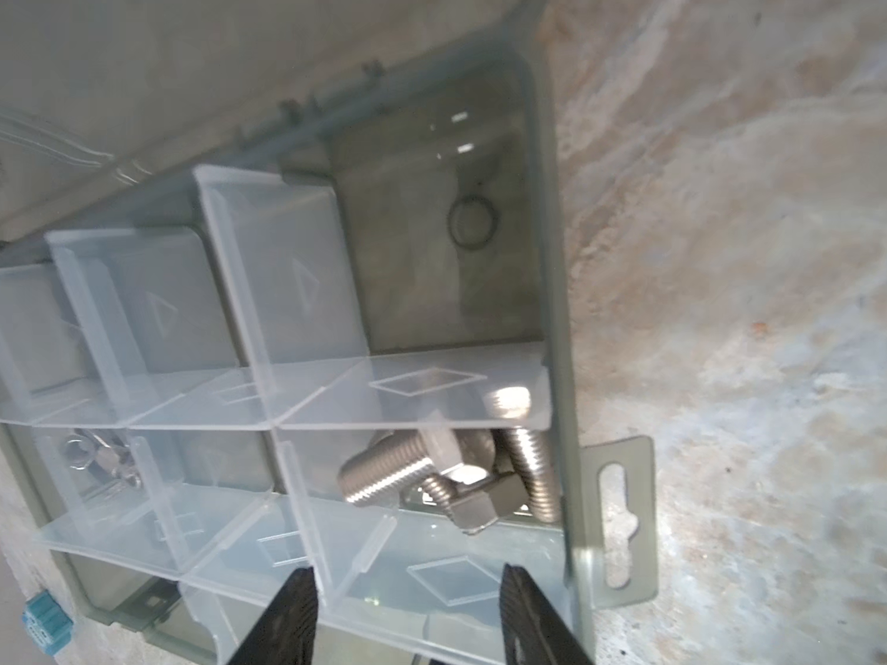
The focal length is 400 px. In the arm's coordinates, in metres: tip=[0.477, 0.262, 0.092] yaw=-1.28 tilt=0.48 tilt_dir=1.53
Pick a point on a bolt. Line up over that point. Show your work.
Bolt: pixel (527, 444)
Where the gripper would land: (453, 503)
Offset right in the image ≈ 0.020 m
Offset up in the image ≈ 0.017 m
Image right, in the arm's axes = (cos(yaw), sin(yaw)) = (cos(-1.28), sin(-1.28)) = (0.287, -0.958)
Image up, in the arm's axes = (-sin(yaw), cos(yaw)) = (0.958, 0.287)
Move = offset right * image right + offset up * image up = 0.020 * (0.287, -0.958) + 0.017 * (0.958, 0.287) = (0.022, -0.014) m
Goal = tip + move = (0.477, 0.262) + (0.022, -0.014) = (0.499, 0.248) m
Length of the move = sqrt(0.022^2 + (-0.014)^2) = 0.026 m
Lined up before the move (within 0.02 m)? 0.026 >= 0.02, so no
